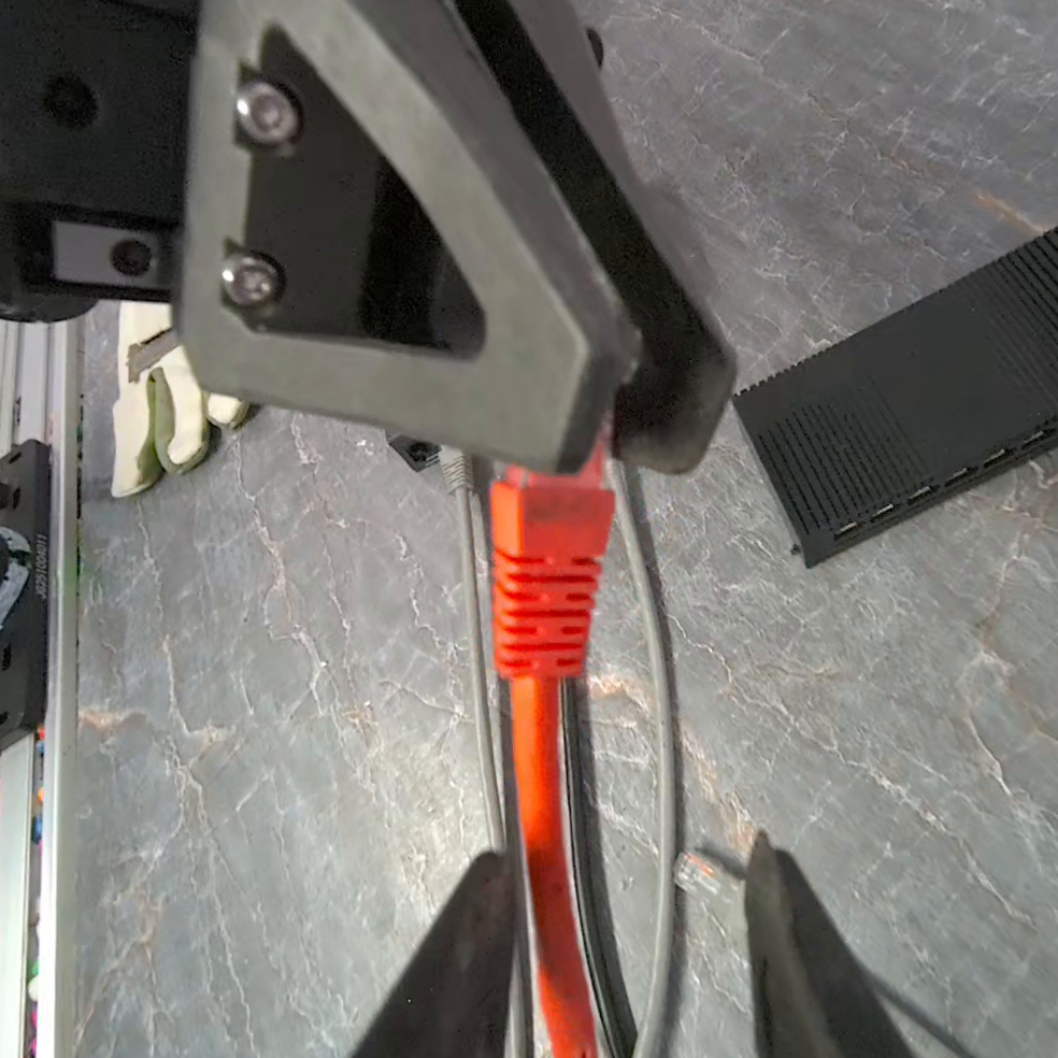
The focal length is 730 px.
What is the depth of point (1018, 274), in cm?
27.6
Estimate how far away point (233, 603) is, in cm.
37.6
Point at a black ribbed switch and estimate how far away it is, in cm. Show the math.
Position in the image: (958, 395)
Edge pixels: (915, 301), (998, 475)
Span in pixels = sqrt((998 - 915)^2 + (475 - 301)^2) = 193 px
Actual span ≈ 7.1 cm
Depth = focal length * actual span / span in pixels = 730 * 7.1 / 193 = 26.9 cm
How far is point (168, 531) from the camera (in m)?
0.415
